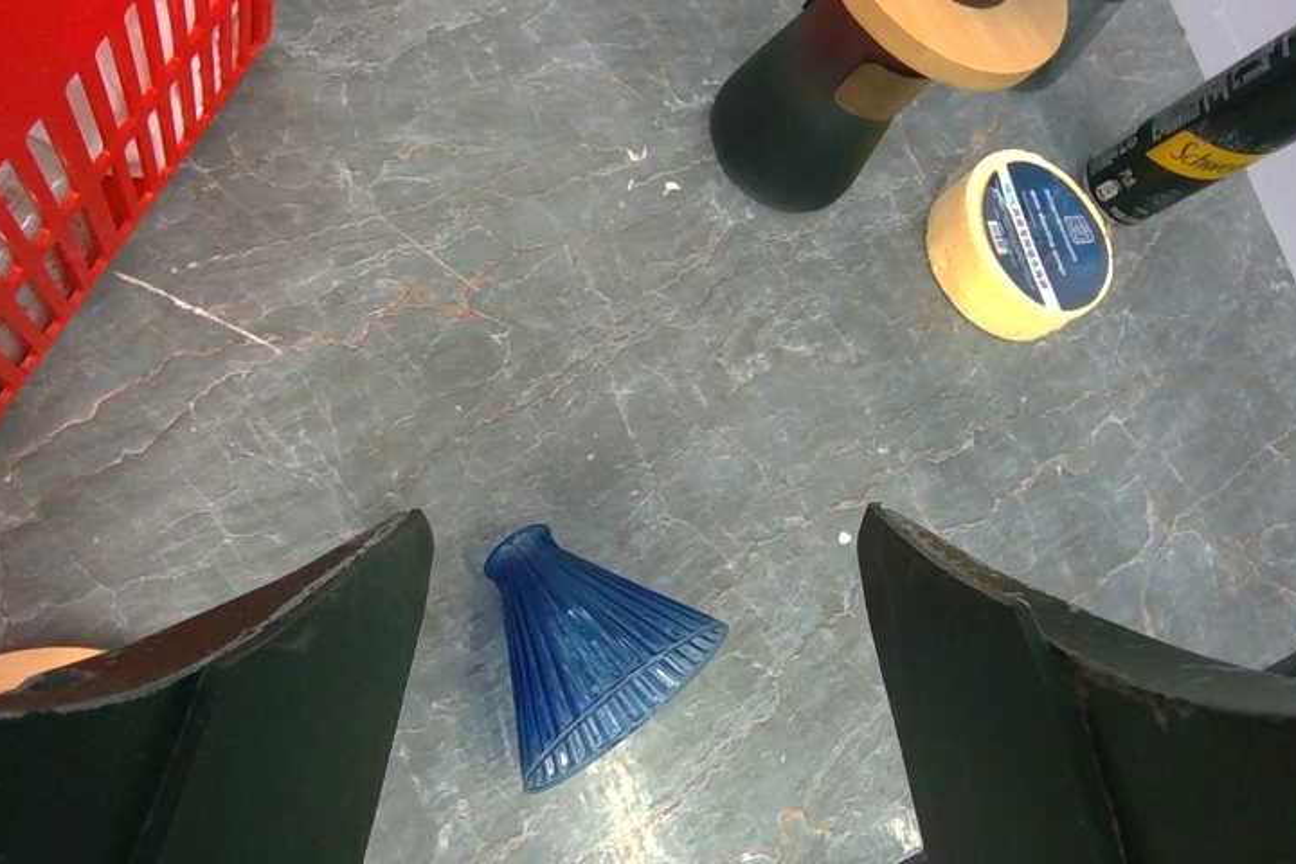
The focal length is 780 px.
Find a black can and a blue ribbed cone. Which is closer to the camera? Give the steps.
Black can: at (1248, 108), depth ≈ 42.9 cm
Blue ribbed cone: at (600, 657), depth ≈ 27.9 cm
Comparison: 27.9 < 42.9
Closer to the camera: blue ribbed cone
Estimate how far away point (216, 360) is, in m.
0.31
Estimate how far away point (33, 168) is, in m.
0.22
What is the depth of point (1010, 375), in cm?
46.1
